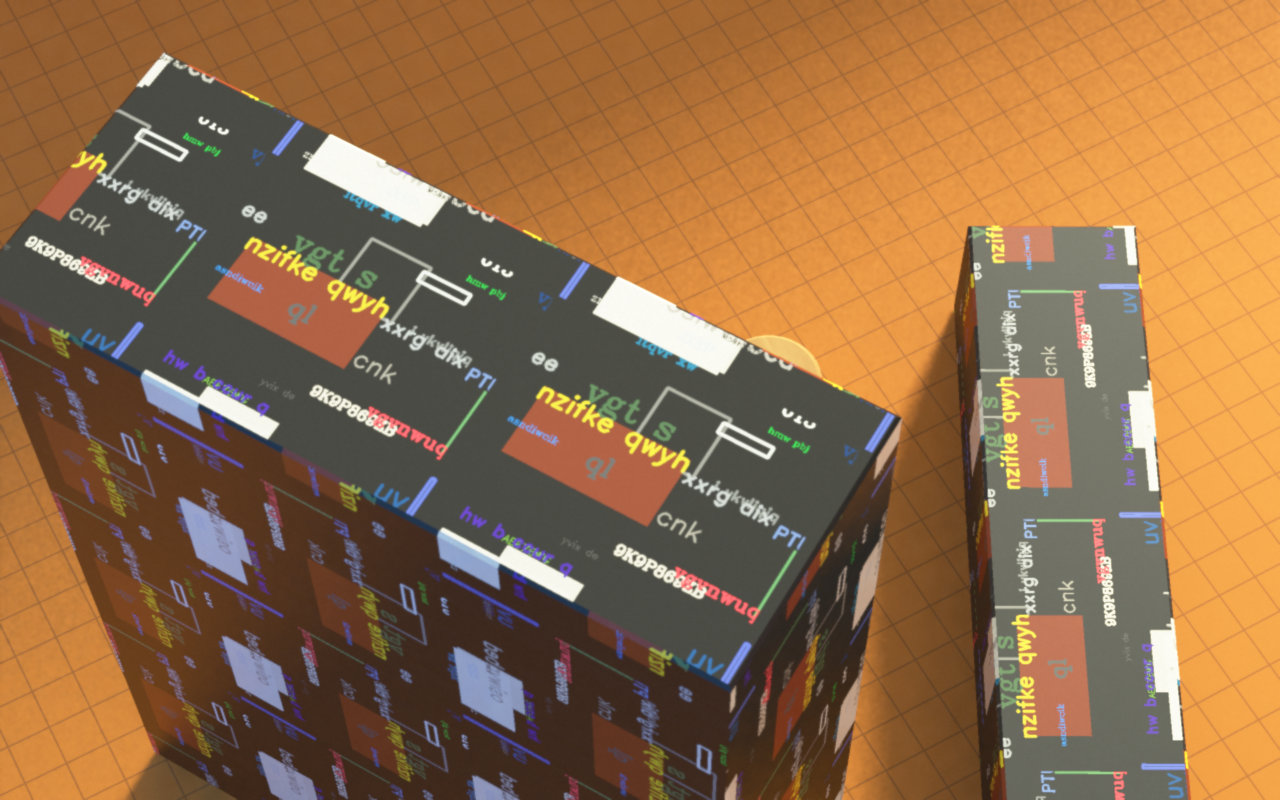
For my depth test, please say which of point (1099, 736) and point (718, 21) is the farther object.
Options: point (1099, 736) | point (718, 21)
point (718, 21)
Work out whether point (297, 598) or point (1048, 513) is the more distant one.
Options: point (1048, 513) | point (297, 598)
point (1048, 513)
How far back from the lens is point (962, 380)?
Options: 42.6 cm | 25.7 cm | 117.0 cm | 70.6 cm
70.6 cm
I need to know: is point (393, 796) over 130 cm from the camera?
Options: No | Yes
No
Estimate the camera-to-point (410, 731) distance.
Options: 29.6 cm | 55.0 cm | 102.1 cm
55.0 cm
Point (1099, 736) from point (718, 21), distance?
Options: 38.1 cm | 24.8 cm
24.8 cm
